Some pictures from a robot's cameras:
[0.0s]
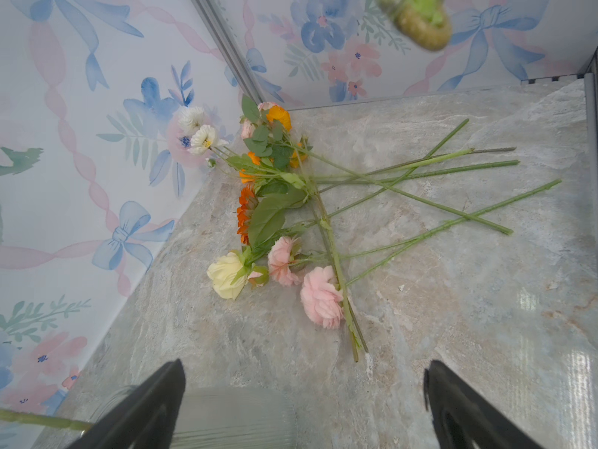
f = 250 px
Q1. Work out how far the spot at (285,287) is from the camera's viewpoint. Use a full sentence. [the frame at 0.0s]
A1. The spot at (285,287) has a depth from the camera of 40.1 cm.

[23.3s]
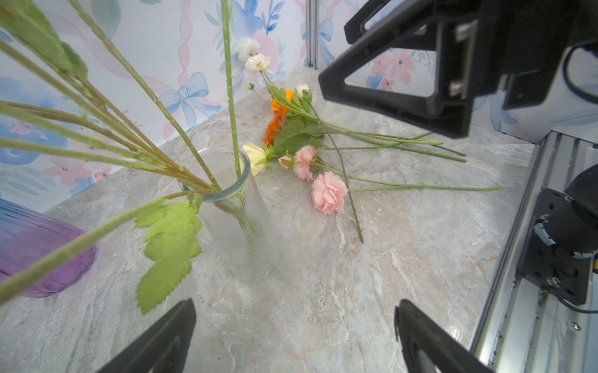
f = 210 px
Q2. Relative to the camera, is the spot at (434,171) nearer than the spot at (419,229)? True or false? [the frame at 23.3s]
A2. false

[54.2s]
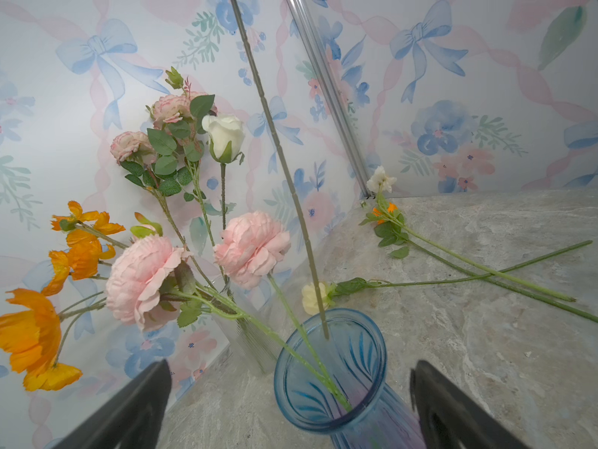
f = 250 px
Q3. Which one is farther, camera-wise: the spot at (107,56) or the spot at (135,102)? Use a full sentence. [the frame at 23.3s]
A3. Of the spot at (107,56) and the spot at (135,102), the camera is farther from the spot at (135,102).

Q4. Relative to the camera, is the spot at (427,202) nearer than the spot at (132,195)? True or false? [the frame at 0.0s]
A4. true

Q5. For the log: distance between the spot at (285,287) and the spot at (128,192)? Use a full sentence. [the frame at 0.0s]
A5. Going straight from the spot at (285,287) to the spot at (128,192) covers 40.6 cm.

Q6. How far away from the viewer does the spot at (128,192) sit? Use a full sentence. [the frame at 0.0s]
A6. The camera sees the spot at (128,192) at a depth of 54.9 cm.

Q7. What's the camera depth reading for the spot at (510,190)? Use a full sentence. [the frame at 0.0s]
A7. From the lens, the spot at (510,190) is about 33.5 cm away.

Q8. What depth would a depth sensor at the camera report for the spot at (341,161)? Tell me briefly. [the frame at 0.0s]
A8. The depth of the spot at (341,161) is 49.4 cm.

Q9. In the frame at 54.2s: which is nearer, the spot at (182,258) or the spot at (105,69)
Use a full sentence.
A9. Measured from the camera, the closer of the spot at (182,258) and the spot at (105,69) is the spot at (182,258).

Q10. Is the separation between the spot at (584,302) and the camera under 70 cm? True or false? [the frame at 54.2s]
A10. true

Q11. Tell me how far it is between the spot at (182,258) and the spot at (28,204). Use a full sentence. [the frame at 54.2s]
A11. As the crow flies, the spot at (182,258) to the spot at (28,204) is 44.4 cm.

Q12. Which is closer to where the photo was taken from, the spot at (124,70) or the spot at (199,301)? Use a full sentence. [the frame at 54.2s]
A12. Comparing the spot at (124,70) and the spot at (199,301), the smaller distance from the camera belongs to the spot at (199,301).

